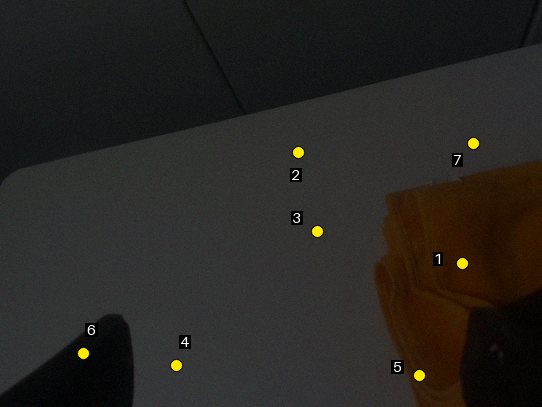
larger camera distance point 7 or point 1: point 7
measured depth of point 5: 35.9 centimeters
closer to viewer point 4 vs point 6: point 6
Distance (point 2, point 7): 15.5 centimeters
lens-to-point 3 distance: 46.3 centimeters
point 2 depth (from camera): 49.2 centimeters
